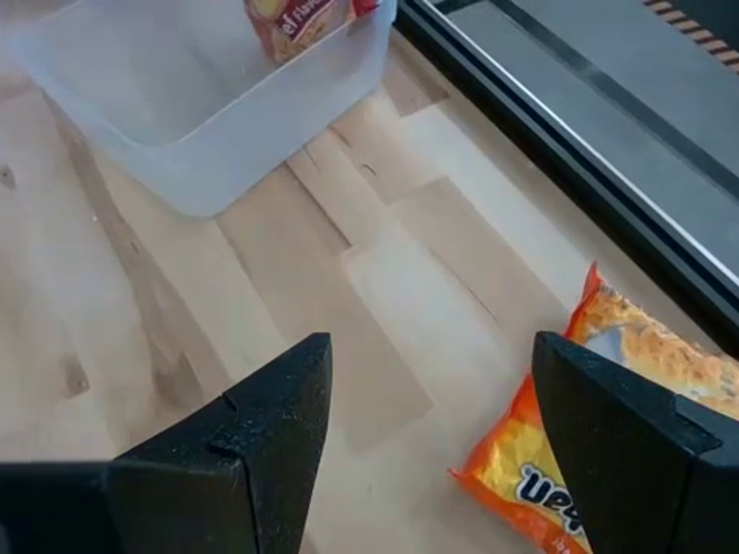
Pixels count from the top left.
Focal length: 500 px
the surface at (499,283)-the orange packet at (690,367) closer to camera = orange packet at (690,367)
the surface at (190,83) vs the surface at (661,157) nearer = surface at (190,83)
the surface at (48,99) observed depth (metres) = 0.344
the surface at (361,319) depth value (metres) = 0.256
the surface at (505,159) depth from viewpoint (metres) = 0.310
